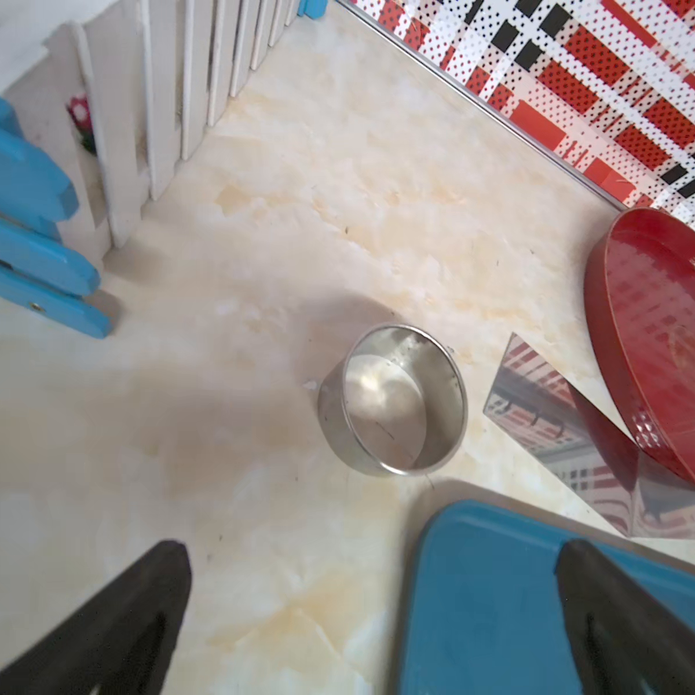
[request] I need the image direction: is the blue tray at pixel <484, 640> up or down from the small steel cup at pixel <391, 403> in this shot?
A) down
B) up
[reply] A) down
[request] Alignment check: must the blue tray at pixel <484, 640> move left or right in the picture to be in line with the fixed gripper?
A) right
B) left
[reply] B) left
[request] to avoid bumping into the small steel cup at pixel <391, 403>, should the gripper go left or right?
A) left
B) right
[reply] A) left
